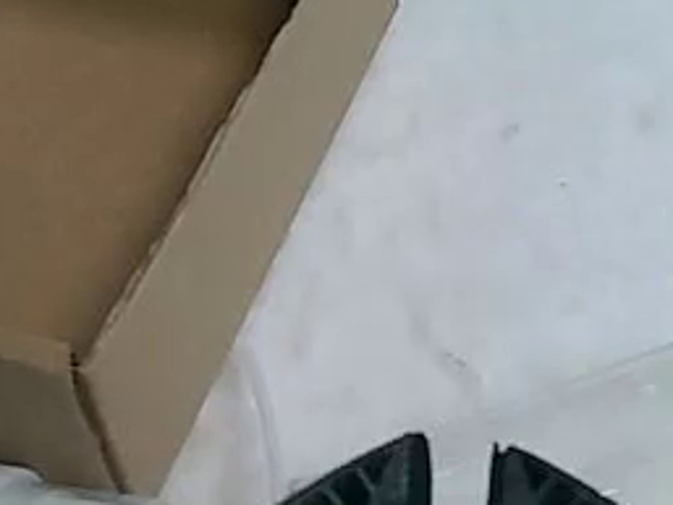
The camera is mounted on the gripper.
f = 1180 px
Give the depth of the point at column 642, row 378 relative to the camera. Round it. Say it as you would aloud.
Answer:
Nine inches.
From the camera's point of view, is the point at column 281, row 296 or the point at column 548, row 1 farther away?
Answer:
The point at column 548, row 1.
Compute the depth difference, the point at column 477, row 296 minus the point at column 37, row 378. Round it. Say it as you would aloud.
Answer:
Three inches.
